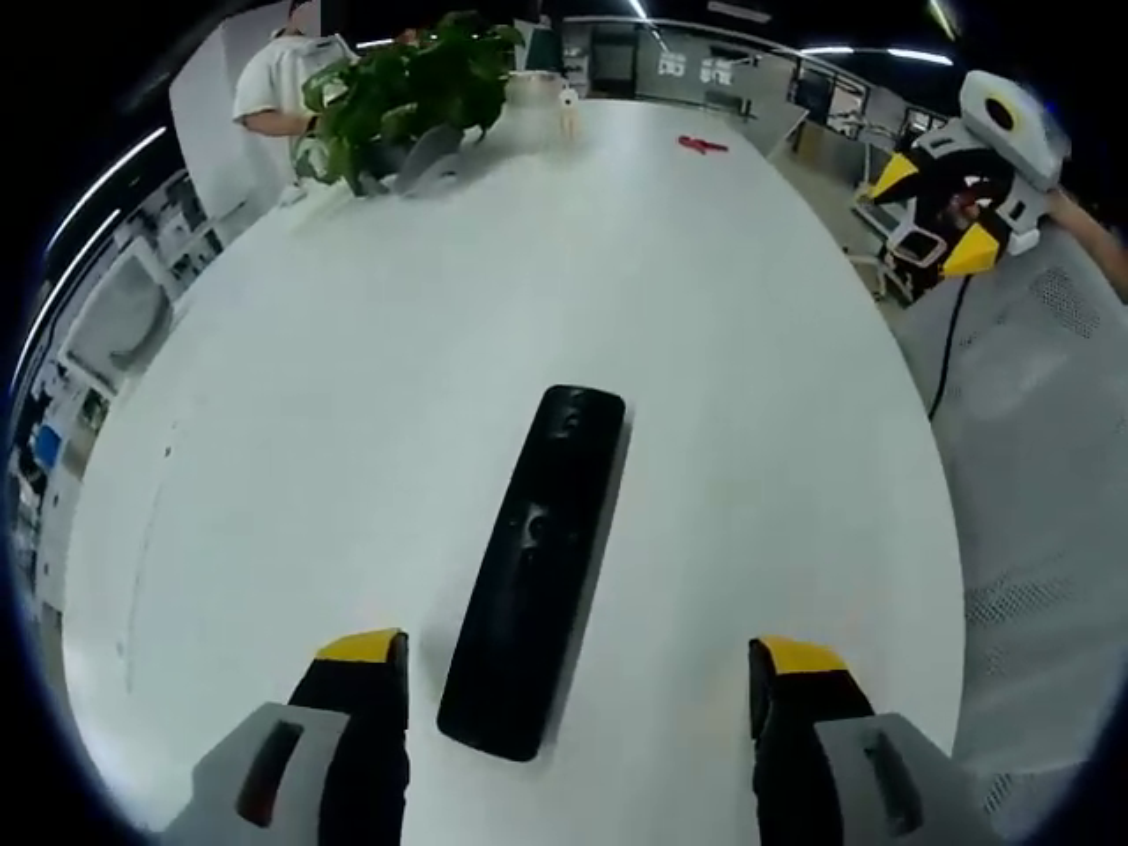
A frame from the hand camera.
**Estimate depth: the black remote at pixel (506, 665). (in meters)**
Roughly 0.109 m.

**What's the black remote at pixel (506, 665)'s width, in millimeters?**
About 38 mm across.

